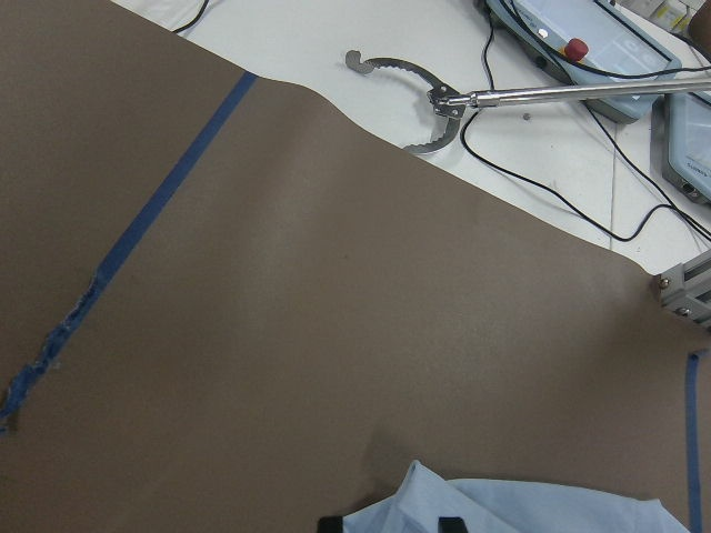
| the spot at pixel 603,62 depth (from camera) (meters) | 0.73 |
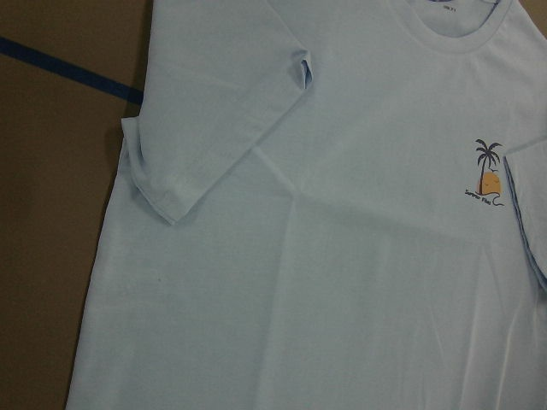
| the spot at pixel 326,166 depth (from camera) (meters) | 0.34 |
